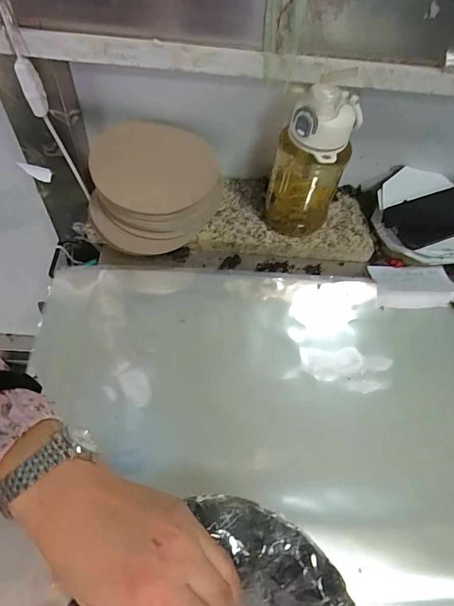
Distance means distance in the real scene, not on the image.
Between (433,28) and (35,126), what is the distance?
18.25 inches

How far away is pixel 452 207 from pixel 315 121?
321 mm

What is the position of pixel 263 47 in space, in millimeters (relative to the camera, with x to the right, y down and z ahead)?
(39, -272, 413)

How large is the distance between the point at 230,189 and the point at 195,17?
23.8cm

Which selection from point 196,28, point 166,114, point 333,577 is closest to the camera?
point 333,577

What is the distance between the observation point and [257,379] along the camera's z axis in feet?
1.474

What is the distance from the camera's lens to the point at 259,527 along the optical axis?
278 millimetres

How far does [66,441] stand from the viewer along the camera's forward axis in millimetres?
256

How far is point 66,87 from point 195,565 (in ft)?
1.586

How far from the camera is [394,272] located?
56.5 cm

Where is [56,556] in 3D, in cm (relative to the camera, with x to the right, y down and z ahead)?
(-9.8, 14.5, 22.1)

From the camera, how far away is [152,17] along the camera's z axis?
0.395 metres

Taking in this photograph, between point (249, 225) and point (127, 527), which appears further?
point (249, 225)

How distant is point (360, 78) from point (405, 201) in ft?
0.660

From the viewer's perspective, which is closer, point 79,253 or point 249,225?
point 249,225

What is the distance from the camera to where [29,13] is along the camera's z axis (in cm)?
40.2

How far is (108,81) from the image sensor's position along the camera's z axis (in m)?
0.481

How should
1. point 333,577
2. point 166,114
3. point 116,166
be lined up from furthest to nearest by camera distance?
point 166,114
point 116,166
point 333,577

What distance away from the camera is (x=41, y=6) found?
387 mm

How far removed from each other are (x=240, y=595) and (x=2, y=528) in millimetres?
268

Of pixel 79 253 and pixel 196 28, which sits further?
pixel 79 253

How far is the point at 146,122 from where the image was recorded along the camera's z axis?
0.517 meters

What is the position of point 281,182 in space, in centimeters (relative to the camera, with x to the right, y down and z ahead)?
(7.1, -15.6, 50.1)
